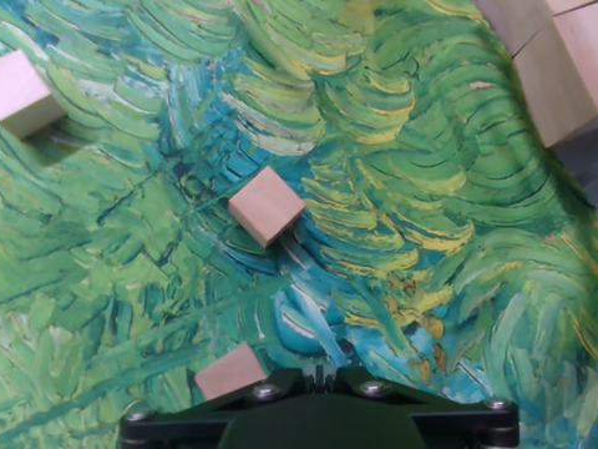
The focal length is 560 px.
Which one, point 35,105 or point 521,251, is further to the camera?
point 521,251

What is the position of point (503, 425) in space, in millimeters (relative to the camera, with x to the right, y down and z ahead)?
(44, 43, 120)

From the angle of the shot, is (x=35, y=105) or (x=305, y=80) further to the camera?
(x=305, y=80)

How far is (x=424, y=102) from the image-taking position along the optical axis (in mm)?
349

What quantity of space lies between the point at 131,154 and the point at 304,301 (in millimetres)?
129

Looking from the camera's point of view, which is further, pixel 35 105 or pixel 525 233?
pixel 525 233

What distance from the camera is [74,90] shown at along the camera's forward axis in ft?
1.079

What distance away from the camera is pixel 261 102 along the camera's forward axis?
0.336 meters

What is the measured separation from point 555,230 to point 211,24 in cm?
24.4

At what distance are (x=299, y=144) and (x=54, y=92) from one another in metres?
0.141

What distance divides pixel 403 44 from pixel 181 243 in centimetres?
18.5

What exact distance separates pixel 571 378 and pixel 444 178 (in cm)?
14.0

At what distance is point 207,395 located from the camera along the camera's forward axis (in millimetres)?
280

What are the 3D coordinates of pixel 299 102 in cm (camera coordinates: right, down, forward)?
(0.0, -7.3, 33.9)

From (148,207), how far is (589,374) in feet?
0.904

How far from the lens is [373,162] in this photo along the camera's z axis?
0.339 m

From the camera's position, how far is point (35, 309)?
1.008 ft

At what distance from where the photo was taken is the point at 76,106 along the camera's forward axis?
1.075ft

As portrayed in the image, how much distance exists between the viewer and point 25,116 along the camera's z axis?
11.92 inches

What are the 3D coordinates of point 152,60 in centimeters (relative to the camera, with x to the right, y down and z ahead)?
(-8.6, -9.6, 33.6)

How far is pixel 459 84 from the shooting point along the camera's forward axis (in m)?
0.351
